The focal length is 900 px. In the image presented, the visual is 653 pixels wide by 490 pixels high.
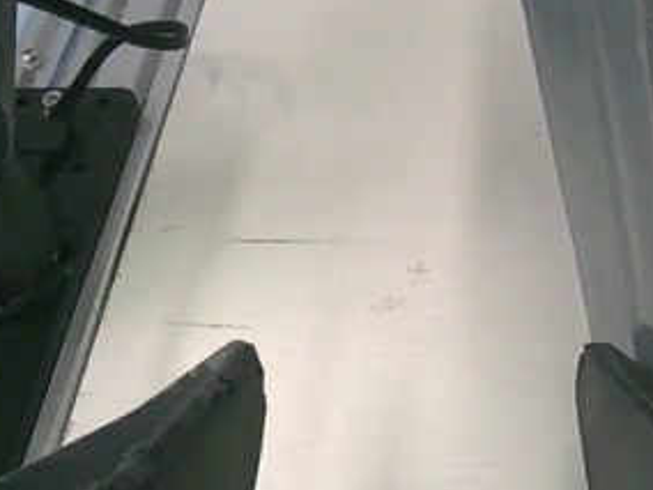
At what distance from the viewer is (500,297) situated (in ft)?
1.107

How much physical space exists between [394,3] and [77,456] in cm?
38.2

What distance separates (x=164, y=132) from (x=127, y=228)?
5.3cm

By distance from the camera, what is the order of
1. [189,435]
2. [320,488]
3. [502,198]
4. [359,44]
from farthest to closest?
[359,44]
[502,198]
[320,488]
[189,435]

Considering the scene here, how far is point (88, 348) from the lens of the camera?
35.7cm

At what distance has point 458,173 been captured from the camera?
0.377m

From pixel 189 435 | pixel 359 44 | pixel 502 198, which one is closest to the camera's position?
pixel 189 435

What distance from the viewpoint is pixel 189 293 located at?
0.364 m

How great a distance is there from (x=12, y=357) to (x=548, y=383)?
202mm

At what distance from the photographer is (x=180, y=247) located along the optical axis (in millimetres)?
378

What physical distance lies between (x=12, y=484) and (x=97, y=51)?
1.159ft

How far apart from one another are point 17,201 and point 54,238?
2.9cm

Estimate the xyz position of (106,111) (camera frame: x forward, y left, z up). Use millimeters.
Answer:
(426, 100, 61)

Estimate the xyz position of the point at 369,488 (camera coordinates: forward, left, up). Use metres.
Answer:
(0.304, -0.015, -0.083)

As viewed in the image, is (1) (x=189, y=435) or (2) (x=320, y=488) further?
(2) (x=320, y=488)

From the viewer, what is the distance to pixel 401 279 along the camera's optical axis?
350mm

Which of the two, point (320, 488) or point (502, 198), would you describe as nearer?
point (320, 488)

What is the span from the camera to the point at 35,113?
42.9 centimetres

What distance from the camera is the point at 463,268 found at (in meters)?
0.348

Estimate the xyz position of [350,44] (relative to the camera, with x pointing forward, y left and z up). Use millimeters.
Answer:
(434, -12, 96)

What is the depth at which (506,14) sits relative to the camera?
42.8 cm

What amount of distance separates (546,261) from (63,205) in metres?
0.205
